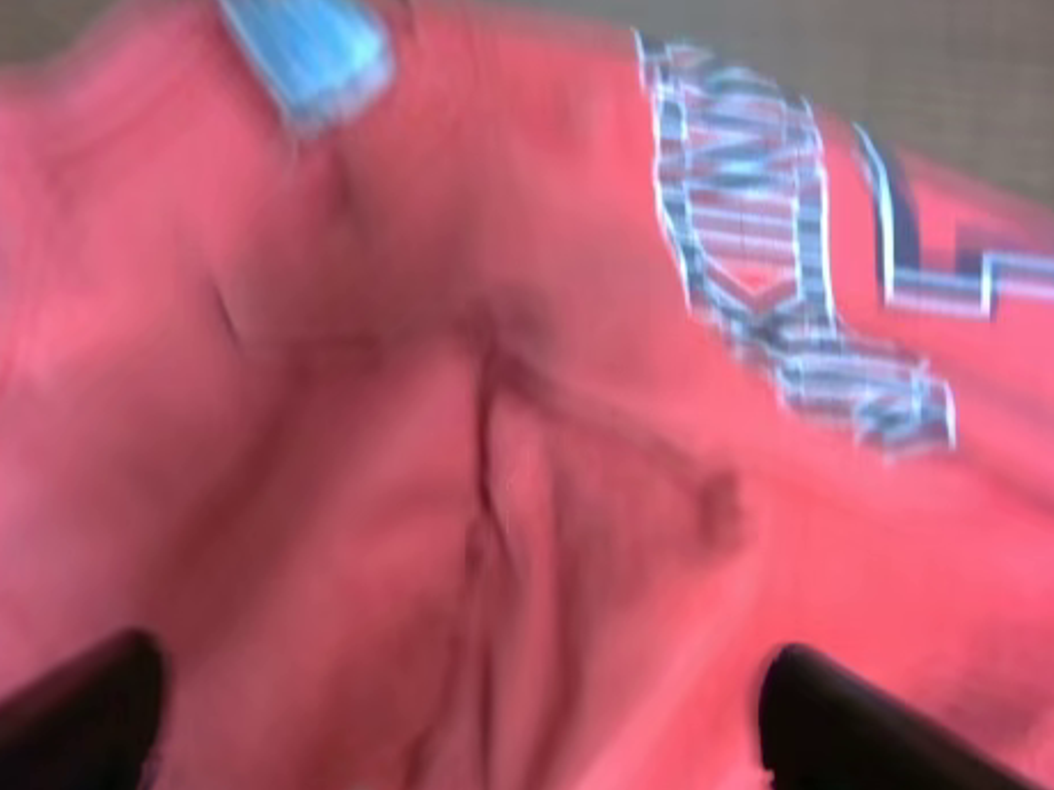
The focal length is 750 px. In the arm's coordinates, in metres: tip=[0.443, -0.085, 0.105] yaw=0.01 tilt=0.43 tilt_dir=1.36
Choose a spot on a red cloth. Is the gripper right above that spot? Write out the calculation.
Red cloth: at (356, 436)
Spot straight below the gripper: (425, 519)
Gap right in the image ≈ -0.019 m
Gap up in the image ≈ 0.022 m
Image right, in the arm's axes = (cos(yaw), sin(yaw)) = (cos(0.01), sin(0.01)) = (1.000, 0.010)
Image up, in the arm's axes = (-sin(yaw), cos(yaw)) = (-0.010, 1.000)
Move = gap right × image right + gap up × image up = -0.019 × (1.000, 0.010) + 0.022 × (-0.010, 1.000) = (-0.019, 0.022) m
New position = tip + move = (0.443, -0.085) + (-0.019, 0.022) = (0.424, -0.063) m
Length of the move = √((-0.019)² + 0.022²) = 0.029 m
Lined up (within 0.02 m)? 0.029 ≥ 0.02, so no
